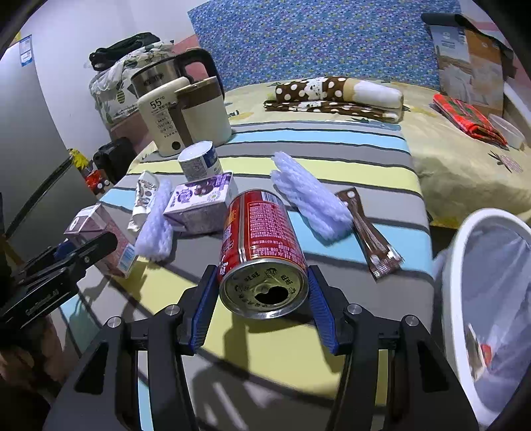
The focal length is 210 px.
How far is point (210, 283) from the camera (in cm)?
9.9
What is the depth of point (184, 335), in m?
0.066
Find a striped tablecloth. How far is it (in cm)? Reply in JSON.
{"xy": [292, 347], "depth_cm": 11.3}
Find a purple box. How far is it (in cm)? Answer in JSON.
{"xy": [202, 204], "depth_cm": 18.7}
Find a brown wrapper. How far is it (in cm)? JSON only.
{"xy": [368, 237], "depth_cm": 14.7}
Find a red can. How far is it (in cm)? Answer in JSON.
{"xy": [262, 252], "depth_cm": 10.4}
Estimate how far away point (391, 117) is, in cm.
46.4
